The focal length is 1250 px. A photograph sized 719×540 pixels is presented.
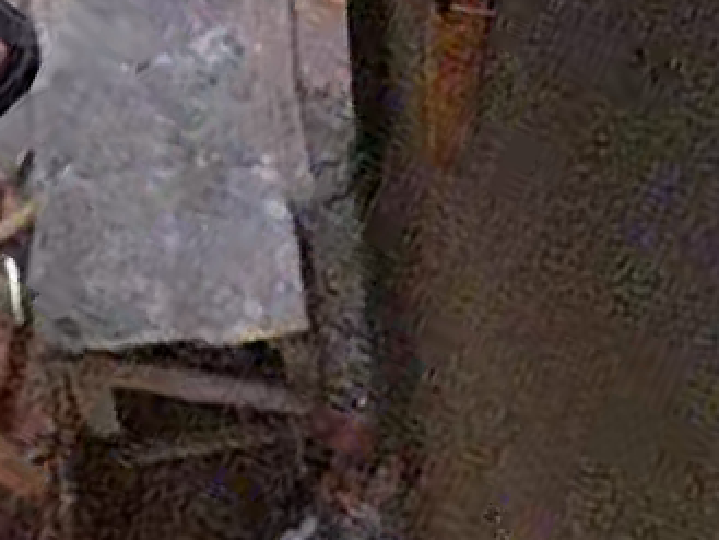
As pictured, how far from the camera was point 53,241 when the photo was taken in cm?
162.4

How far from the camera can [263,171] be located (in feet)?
5.497

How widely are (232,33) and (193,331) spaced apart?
17.11 inches

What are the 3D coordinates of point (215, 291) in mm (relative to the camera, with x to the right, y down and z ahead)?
(-187, 28, 1622)

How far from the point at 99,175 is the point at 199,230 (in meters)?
0.151

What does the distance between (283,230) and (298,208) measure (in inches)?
1.66

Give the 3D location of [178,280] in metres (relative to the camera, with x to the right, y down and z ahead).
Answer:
(-0.235, 0.014, 1.628)

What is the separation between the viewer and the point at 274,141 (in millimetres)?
1696

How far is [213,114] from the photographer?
1.697 m

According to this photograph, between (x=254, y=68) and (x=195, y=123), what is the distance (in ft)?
0.397

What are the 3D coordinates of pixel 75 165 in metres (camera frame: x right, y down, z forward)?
(-0.373, -0.138, 1.647)

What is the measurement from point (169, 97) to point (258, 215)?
21.2 cm

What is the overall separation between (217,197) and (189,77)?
18.4 cm

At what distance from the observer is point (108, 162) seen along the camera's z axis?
166.4 centimetres

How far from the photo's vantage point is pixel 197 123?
5.564 feet

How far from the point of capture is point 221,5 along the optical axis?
178.4 cm

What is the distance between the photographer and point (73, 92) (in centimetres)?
169.1

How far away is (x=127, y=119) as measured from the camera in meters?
1.692
